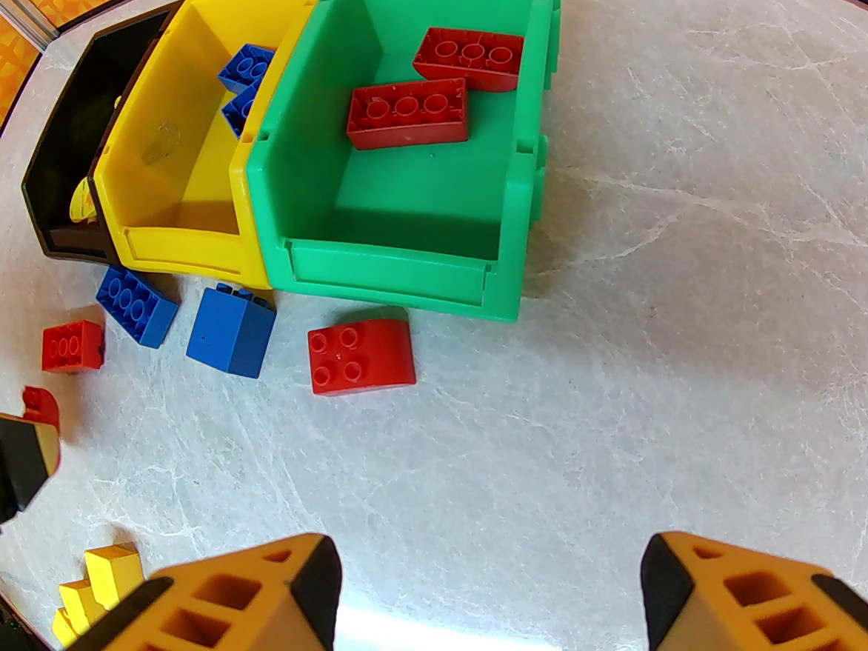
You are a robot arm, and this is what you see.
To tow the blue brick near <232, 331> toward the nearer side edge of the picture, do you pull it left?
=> yes
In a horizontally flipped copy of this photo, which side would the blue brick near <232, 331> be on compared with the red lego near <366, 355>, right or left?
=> right
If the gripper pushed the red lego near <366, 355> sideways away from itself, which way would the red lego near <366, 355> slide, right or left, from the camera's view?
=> left
